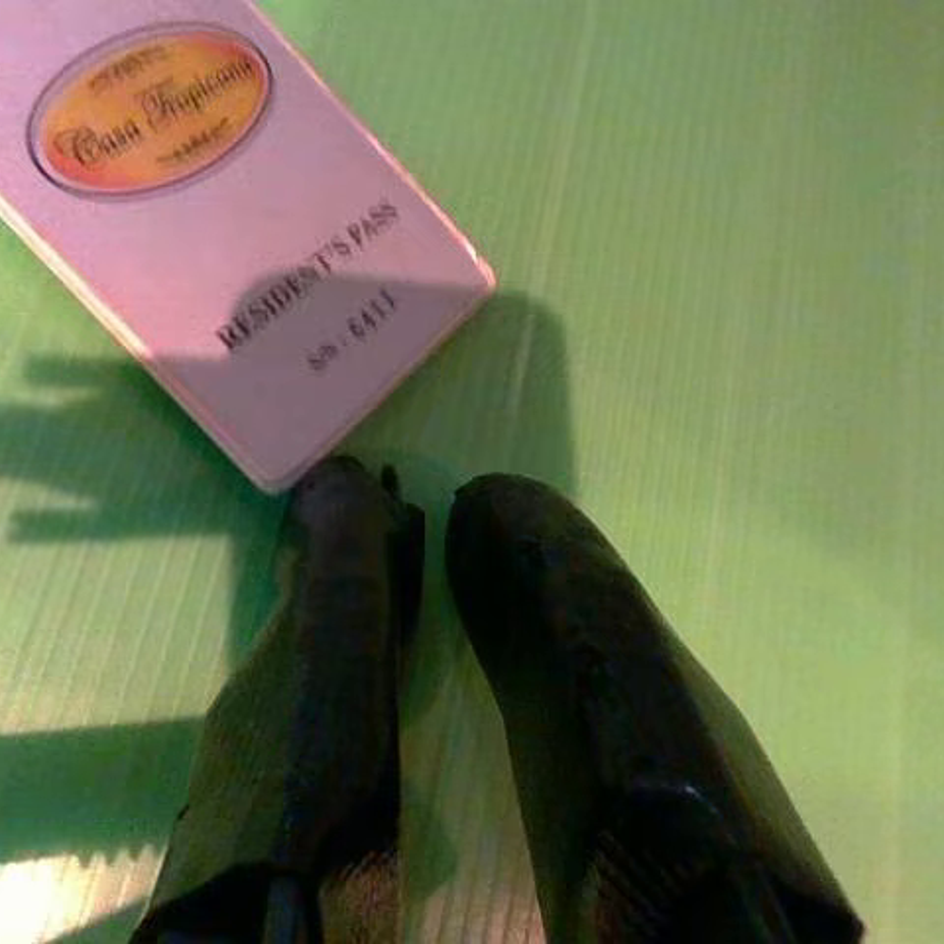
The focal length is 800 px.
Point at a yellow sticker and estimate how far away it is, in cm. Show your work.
Location: (156, 103)
Endpoints: (31, 138), (269, 79)
Size in pixels = √((269 − 31)² + (138 − 79)²) = 245 px
Actual size ≈ 3.0 cm
Depth = focal length × actual size ÷ size in pixels = 800 × 3.0 ÷ 245 = 9.8 cm
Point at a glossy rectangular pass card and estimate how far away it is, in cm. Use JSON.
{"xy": [177, 166], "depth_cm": 10.0}
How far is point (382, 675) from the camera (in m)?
0.076
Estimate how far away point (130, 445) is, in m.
0.103
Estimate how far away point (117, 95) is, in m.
0.096
